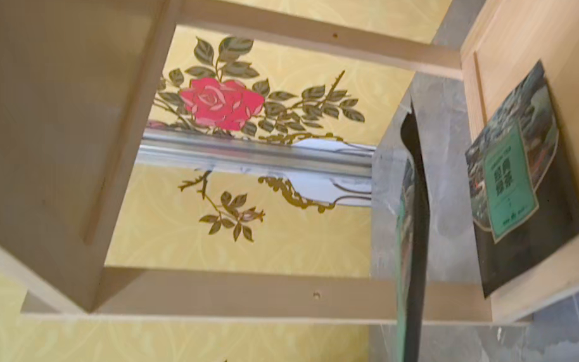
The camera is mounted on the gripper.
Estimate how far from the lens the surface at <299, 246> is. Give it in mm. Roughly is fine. 699
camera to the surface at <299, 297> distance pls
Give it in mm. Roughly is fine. 209
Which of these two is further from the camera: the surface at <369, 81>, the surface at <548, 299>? surface at <369, 81>
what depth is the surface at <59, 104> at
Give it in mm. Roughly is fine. 158
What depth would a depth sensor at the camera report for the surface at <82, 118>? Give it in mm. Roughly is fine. 176
